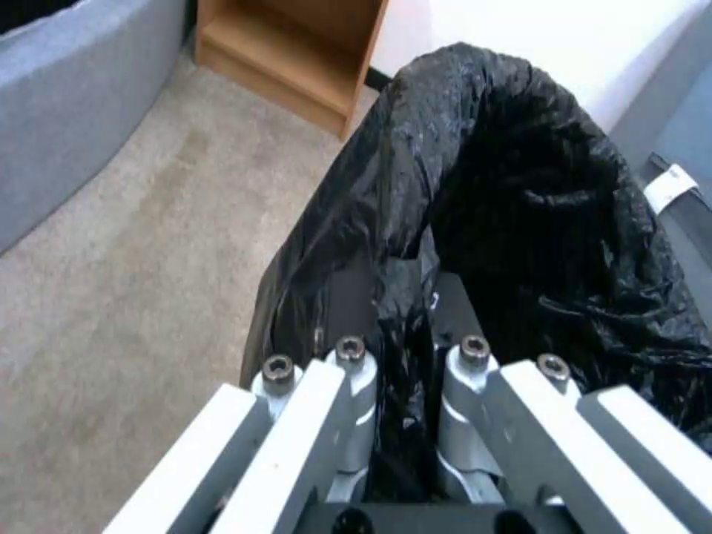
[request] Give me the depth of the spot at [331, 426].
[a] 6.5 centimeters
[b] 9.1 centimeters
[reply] [a]
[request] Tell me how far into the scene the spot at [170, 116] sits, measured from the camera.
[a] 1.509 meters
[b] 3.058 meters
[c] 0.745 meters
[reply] [c]
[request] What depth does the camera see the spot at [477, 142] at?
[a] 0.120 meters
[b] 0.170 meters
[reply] [b]
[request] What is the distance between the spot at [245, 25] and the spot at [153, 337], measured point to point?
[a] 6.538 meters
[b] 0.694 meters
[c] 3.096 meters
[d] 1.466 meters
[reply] [b]
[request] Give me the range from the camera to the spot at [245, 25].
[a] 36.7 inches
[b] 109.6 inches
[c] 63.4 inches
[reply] [a]
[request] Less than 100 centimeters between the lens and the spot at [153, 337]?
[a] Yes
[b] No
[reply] [a]
